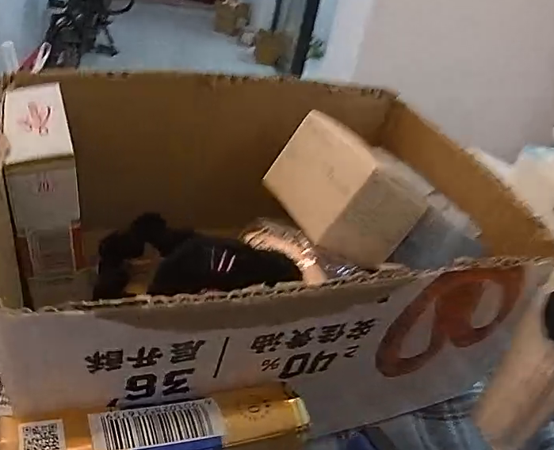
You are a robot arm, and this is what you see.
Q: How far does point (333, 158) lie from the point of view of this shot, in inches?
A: 8 inches.
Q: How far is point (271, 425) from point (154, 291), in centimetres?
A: 6 centimetres.
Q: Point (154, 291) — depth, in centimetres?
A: 16 centimetres.
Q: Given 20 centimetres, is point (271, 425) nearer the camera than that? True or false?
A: True.
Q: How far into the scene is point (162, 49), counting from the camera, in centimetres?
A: 274 centimetres.
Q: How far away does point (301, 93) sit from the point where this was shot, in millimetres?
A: 237 millimetres.
